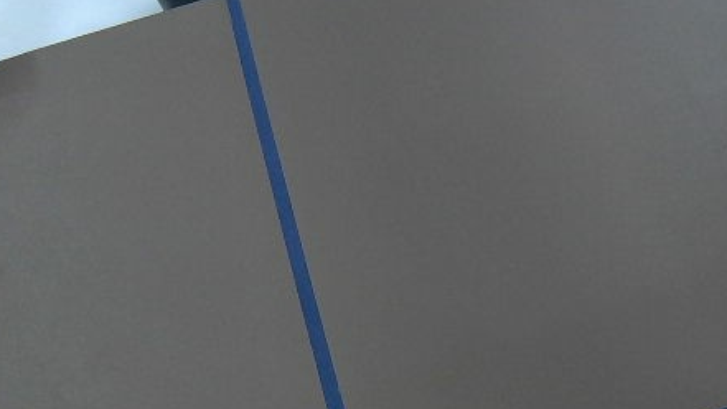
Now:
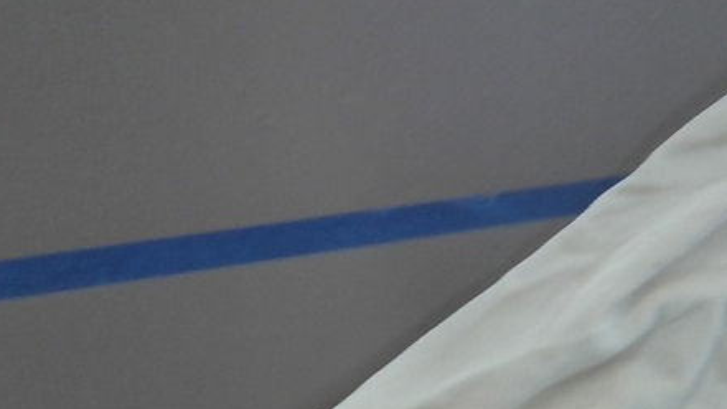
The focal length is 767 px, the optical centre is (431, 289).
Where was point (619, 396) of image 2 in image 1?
out of view
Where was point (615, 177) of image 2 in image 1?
out of view
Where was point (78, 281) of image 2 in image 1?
out of view
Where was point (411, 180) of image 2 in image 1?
out of view
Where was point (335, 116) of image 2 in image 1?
[725, 361]
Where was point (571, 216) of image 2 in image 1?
out of view
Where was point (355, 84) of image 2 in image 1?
out of view
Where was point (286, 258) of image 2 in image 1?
out of view
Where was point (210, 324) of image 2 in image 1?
out of view
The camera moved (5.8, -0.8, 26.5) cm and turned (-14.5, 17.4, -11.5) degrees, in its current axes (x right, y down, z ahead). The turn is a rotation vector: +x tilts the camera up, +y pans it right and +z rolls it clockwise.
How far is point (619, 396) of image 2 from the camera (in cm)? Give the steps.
Match in image 1: out of view, so can't triangulate
Depth by eye ≈ 22.7 cm
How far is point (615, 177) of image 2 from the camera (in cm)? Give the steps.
Match in image 1: out of view, so can't triangulate
Depth by eye ≈ 23.8 cm
